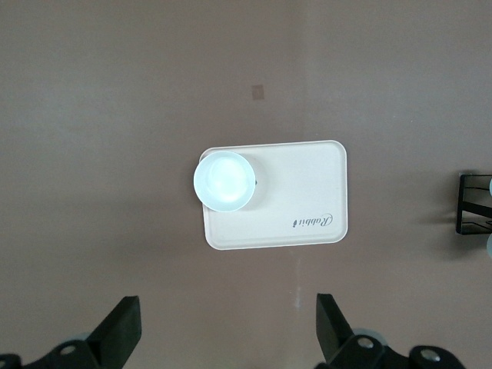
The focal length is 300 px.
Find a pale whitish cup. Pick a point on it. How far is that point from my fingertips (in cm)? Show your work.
Where the fingertips would meet: at (229, 300), depth ~ 16.4 cm
Pale whitish cup: at (224, 181), depth ~ 61.2 cm
Forward = object depth - fingertip depth = 61.2 - 16.4 = 44.8 cm
Right of the fingertips ~ -3.8 cm
Down from the fingertips ~ -7.6 cm
Straight-line distance = sqrt(forward**2 + right**2 + down**2) = sqrt(44.8**2 + (-3.8)**2 + (-7.6)**2) = 45.6 cm
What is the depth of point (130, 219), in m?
0.638
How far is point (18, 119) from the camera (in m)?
0.607
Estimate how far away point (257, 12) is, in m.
0.581
